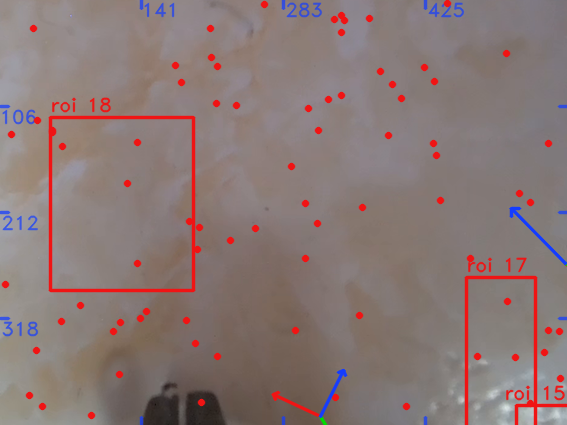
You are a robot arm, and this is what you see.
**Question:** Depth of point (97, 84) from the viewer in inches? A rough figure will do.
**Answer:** 4 in

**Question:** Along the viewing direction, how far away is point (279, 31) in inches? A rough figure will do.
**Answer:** 4 in

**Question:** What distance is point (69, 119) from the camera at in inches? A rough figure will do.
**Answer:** 4 in

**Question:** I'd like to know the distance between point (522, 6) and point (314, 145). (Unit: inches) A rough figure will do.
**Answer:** 2 in

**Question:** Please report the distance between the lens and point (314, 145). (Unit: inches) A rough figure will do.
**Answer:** 4 in

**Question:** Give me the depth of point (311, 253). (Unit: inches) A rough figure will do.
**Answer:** 4 in

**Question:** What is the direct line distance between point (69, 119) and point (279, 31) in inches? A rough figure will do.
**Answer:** 2 in

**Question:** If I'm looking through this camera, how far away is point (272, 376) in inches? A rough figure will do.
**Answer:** 4 in

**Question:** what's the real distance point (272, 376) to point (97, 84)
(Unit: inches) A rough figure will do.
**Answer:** 3 in

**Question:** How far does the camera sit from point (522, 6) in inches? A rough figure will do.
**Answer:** 4 in

